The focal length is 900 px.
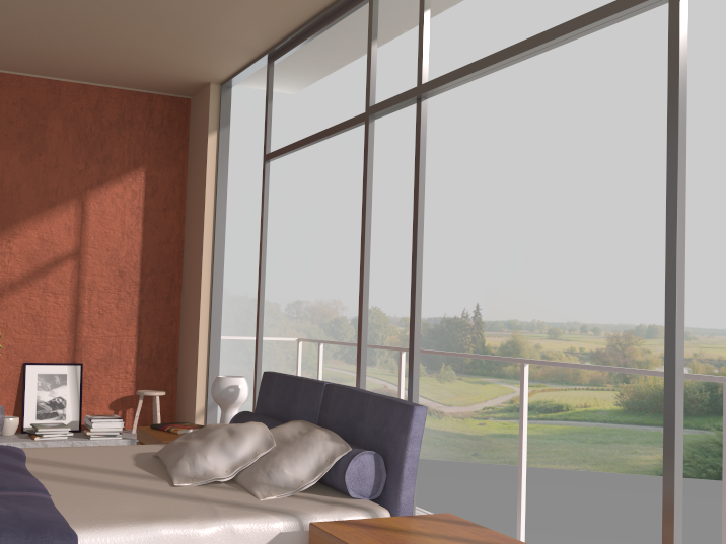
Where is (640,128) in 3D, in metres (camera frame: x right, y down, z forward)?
(7.03, -3.65, 22.95)

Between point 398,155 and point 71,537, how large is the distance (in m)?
22.0

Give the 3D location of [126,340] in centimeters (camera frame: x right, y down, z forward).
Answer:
(-199, 58, 752)

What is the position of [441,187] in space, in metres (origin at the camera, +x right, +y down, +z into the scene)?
(2.09, -2.24, 23.99)

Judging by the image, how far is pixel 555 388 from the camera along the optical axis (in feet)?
75.6

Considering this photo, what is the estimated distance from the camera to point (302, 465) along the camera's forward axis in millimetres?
3569

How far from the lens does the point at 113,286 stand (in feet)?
24.5

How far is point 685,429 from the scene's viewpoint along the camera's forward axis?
22312 millimetres

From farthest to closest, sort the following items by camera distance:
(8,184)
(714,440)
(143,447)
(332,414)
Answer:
1. (714,440)
2. (8,184)
3. (143,447)
4. (332,414)

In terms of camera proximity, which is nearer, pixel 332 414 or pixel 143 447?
pixel 332 414

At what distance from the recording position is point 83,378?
7349 millimetres

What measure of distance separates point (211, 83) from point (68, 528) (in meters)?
5.07

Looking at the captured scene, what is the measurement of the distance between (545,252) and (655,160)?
357cm

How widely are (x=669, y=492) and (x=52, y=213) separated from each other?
5.76 meters

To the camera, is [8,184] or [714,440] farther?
[714,440]

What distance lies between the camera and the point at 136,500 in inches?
129

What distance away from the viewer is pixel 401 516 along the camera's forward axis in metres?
3.24

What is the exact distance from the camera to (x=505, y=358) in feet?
16.3

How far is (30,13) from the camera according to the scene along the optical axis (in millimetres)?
5732

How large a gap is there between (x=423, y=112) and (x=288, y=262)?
20.5 metres

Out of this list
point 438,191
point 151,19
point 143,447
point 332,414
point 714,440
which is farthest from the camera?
point 438,191

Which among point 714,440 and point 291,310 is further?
point 291,310

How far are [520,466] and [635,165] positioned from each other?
19.5m
